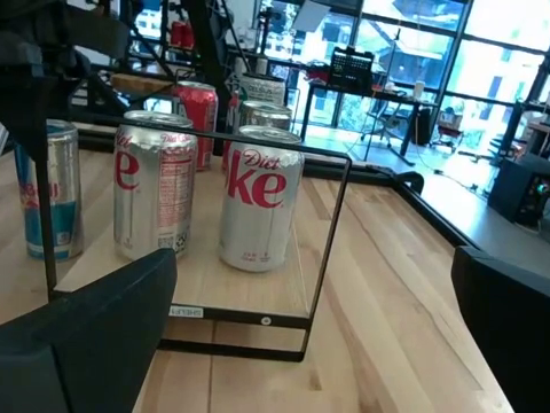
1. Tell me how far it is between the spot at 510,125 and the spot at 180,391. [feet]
approx. 15.4 ft
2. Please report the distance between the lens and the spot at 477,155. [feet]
approx. 14.0 ft
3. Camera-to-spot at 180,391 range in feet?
approx. 0.9 ft
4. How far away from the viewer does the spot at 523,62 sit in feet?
approx. 13.1 ft
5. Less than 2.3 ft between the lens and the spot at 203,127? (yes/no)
yes
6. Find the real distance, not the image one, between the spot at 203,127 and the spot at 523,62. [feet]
approx. 15.5 ft
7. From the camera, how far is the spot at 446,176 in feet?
approx. 14.6 ft
